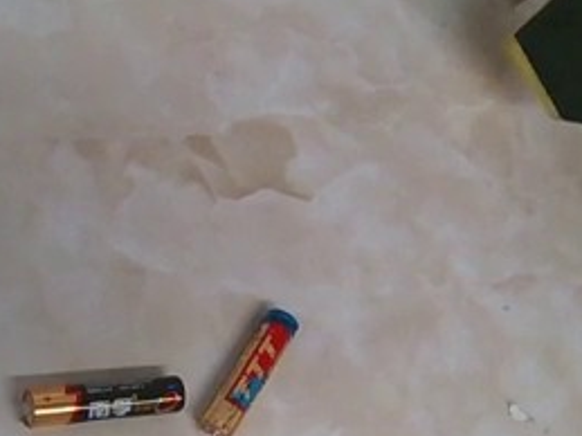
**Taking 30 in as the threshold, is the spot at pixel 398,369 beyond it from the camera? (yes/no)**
no

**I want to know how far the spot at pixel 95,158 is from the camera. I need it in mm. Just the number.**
250

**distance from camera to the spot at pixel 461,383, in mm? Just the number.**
302

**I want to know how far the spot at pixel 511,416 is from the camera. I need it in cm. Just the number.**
31.0

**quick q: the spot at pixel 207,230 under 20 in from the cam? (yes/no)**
yes

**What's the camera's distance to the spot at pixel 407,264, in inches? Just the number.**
11.9

